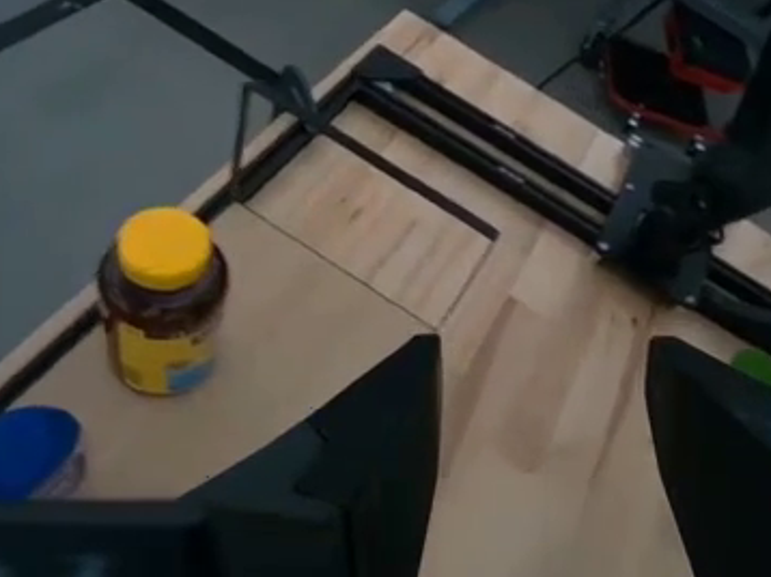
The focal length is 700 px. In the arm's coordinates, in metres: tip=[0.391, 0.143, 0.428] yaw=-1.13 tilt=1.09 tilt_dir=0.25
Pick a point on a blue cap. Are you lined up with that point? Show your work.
Blue cap: at (11, 451)
Spot straight below the gripper: below the picture
Gap right in the picture ≈ -0.155 m
Gap up in the picture ≈ 0.088 m
Picture right, in the arm's axes = (cos(yaw), sin(yaw)) = (cos(-1.13), sin(-1.13)) = (0.427, -0.904)
Picture up, in the arm's axes = (-sin(yaw), cos(yaw)) = (0.904, 0.427)
Move = gap right * picture right + gap up * picture up = -0.155 * (0.427, -0.904) + 0.088 * (0.904, 0.427) = (0.013, 0.178) m
Goal = tip + move = (0.391, 0.143) + (0.013, 0.178) = (0.404, 0.321) m
Length of the move = sqrt(0.013^2 + 0.178^2) = 0.178 m
Lined up (within 0.02 m)? 0.178 >= 0.02, so no
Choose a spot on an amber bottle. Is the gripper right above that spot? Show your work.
Amber bottle: at (164, 298)
Spot straight below the gripper: below the picture
Gap right in the picture ≈ -0.108 m
Gap up in the picture ≈ 0.174 m
Picture right, in the arm's axes = (cos(yaw), sin(yaw)) = (cos(-1.13), sin(-1.13)) = (0.427, -0.904)
Picture up, in the arm's axes = (-sin(yaw), cos(yaw)) = (0.904, 0.427)
Move = gap right * picture right + gap up * picture up = -0.108 * (0.427, -0.904) + 0.174 * (0.904, 0.427) = (0.111, 0.172) m
Goal = tip + move = (0.391, 0.143) + (0.111, 0.172) = (0.502, 0.315) m
Length of the move = sqrt(0.111^2 + 0.172^2) = 0.205 m
Lined up (within 0.02 m)? 0.205 >= 0.02, so no
